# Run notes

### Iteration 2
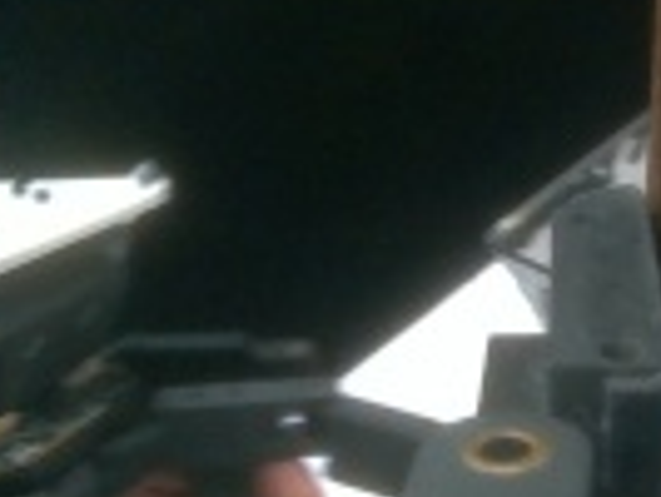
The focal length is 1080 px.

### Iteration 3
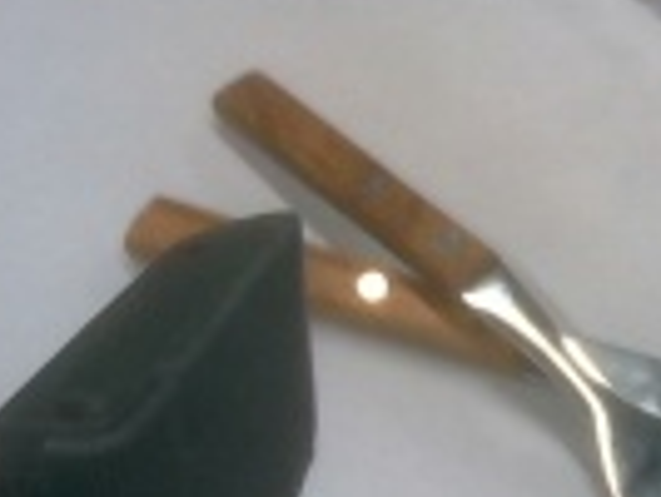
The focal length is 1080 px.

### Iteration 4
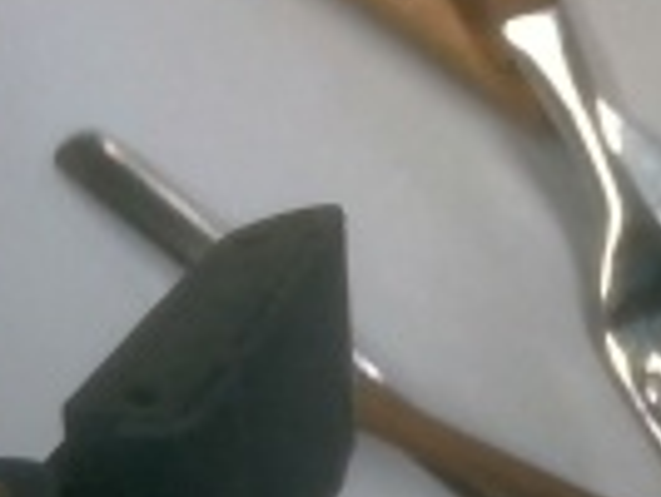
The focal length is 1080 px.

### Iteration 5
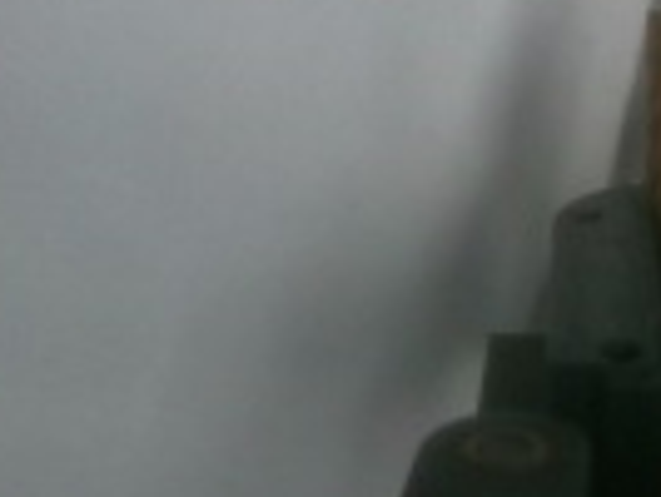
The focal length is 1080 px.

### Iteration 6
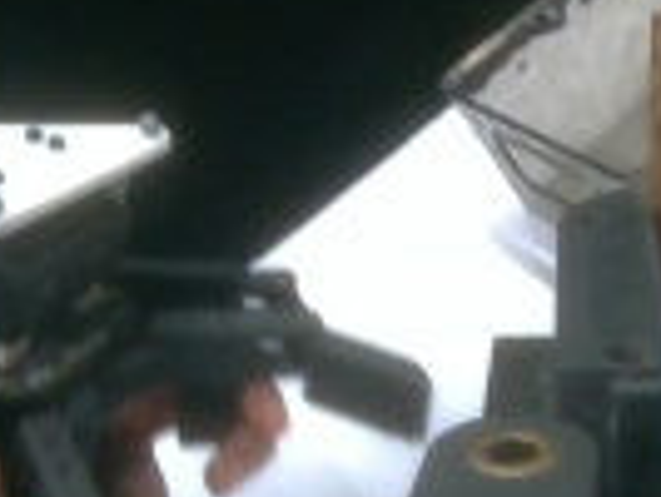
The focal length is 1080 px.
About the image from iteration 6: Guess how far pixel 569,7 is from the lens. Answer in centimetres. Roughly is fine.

48 cm

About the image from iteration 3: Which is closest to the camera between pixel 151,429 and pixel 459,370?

Pixel 151,429

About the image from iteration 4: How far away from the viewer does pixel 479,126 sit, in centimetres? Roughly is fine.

20 cm

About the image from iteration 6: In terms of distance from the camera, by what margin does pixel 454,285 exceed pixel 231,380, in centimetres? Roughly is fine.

16 cm

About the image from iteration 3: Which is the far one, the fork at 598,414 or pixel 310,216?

Pixel 310,216

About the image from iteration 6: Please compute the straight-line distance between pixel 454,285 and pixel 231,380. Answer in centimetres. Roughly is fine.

19 cm

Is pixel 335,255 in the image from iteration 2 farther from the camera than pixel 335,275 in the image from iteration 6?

Yes

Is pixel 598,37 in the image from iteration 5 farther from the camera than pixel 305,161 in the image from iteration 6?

No

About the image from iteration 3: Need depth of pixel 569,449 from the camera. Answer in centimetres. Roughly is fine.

22 cm

